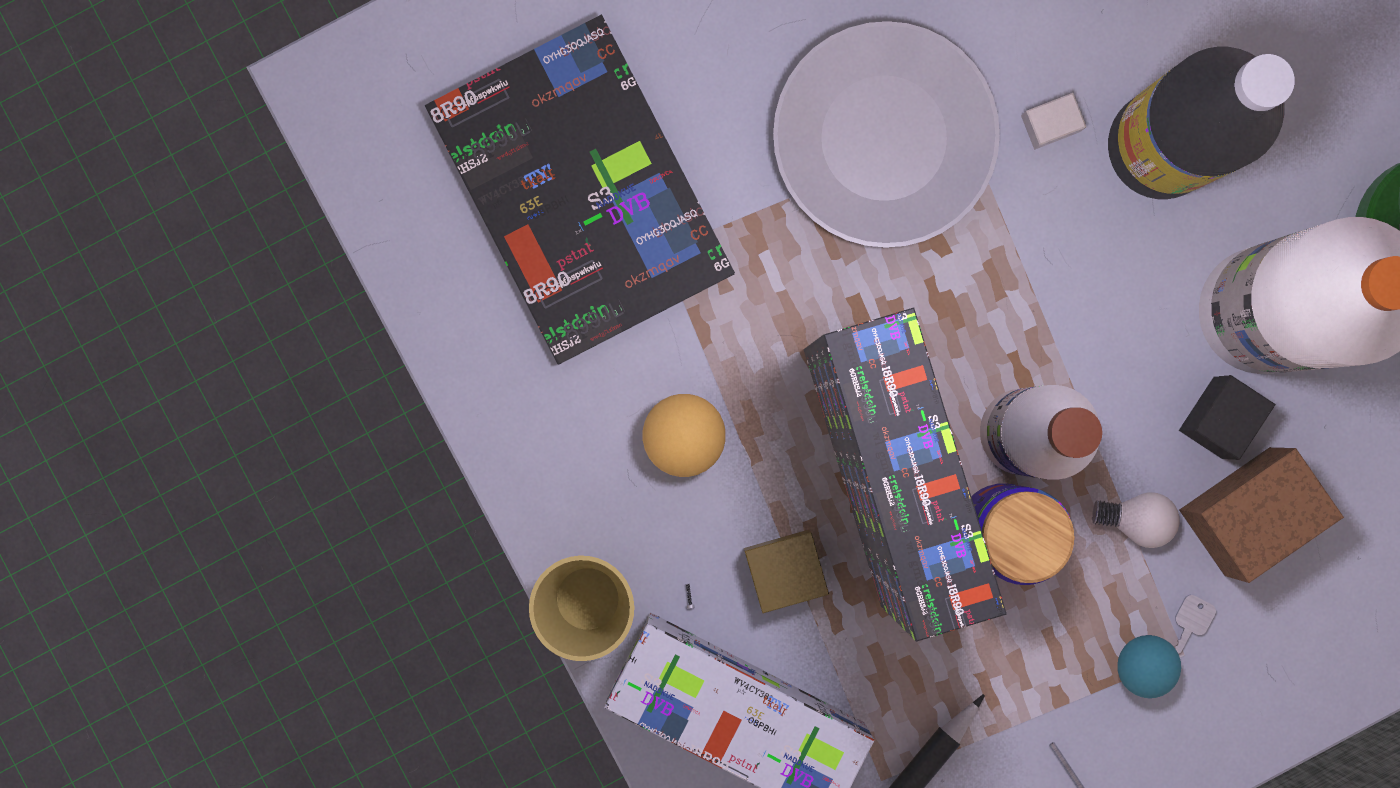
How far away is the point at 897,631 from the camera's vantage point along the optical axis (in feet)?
5.31

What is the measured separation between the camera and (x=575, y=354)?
160.7 centimetres

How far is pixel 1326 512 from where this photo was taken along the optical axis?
5.072 ft

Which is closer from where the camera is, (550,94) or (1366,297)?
(1366,297)

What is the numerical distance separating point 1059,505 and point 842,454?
0.476 ft

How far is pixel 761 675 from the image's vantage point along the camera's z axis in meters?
1.57

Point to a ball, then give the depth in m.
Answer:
(1149,666), 1.576 m

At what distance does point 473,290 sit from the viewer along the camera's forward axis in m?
1.62

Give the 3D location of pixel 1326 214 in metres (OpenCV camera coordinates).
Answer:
(0.433, -0.124, 1.623)

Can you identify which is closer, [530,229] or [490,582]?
[530,229]

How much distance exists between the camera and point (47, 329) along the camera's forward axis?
252.4 cm

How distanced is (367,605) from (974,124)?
1140 mm

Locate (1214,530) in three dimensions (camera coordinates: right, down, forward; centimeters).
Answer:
(33.9, 9.0, 154.6)

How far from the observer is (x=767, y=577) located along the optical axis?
1580mm

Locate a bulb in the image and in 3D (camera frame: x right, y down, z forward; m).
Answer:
[1141, 518], at (0.298, 0.084, 1.584)

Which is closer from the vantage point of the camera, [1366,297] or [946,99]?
[1366,297]

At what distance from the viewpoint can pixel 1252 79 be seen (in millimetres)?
1323

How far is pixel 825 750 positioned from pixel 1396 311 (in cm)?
46.0

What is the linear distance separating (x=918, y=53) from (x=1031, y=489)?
319 mm
